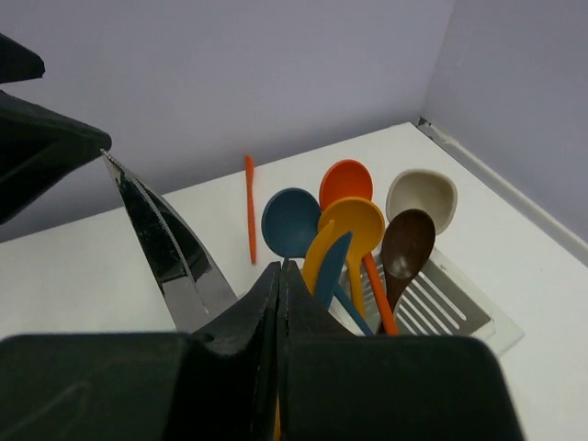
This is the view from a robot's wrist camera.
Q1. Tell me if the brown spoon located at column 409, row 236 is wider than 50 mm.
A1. nope

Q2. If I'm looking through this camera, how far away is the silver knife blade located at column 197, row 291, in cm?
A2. 19.5 cm

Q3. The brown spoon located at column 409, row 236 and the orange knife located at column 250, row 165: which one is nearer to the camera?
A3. the brown spoon

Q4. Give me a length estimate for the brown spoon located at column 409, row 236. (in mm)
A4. 56 mm

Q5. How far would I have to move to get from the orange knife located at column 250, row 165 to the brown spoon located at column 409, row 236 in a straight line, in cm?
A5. 31.3 cm

